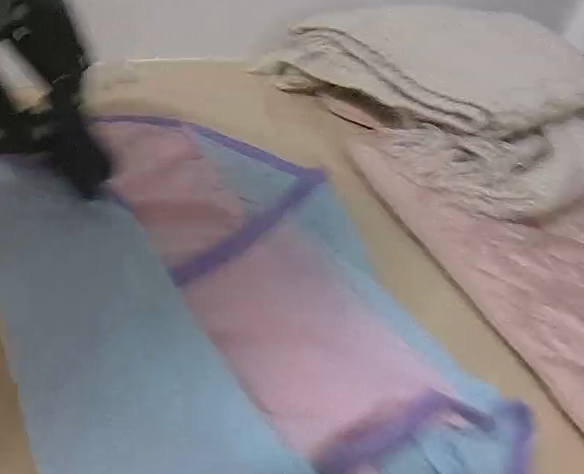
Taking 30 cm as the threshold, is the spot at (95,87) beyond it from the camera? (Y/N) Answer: Y.
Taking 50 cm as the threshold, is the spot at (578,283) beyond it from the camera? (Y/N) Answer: N.
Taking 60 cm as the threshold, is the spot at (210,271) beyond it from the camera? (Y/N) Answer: N.
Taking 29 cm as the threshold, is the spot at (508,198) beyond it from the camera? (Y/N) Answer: Y.
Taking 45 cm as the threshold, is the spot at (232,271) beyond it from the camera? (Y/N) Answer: N.
